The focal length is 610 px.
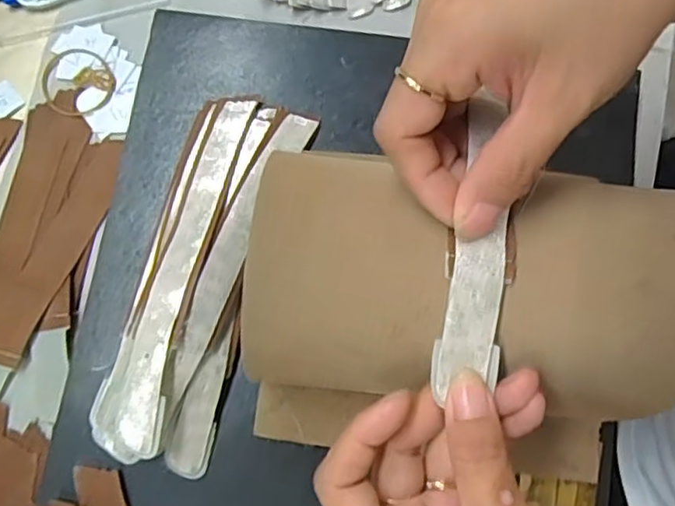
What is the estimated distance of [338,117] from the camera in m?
0.37

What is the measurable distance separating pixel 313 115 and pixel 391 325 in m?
0.18

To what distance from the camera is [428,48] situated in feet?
0.63

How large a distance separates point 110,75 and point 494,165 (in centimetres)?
28.6

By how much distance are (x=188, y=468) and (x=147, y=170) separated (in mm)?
171

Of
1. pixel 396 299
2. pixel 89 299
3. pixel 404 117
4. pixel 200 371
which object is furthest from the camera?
pixel 89 299

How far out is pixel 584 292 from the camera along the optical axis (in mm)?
225

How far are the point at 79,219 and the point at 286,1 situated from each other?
0.19m

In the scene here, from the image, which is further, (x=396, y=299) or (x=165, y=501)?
(x=165, y=501)

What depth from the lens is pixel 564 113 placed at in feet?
0.65

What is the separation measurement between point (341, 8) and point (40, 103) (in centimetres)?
20.4

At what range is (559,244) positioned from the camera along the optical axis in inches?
8.88

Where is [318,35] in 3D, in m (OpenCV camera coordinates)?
(-0.011, -0.136, 0.378)

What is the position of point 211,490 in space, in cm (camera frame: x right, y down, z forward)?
(-6.8, 12.8, 33.5)

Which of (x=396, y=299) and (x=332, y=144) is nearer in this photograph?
(x=396, y=299)

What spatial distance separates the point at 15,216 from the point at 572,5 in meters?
0.34

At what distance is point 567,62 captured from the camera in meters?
0.19

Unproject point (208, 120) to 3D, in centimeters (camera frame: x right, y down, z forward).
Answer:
(-7.7, -7.9, 36.3)

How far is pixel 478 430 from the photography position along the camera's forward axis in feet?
0.71

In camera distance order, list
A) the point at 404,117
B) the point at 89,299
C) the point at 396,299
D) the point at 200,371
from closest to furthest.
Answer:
the point at 404,117 → the point at 396,299 → the point at 200,371 → the point at 89,299

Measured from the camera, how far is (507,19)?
0.602 ft

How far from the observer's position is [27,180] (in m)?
0.38

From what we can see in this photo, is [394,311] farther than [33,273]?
No
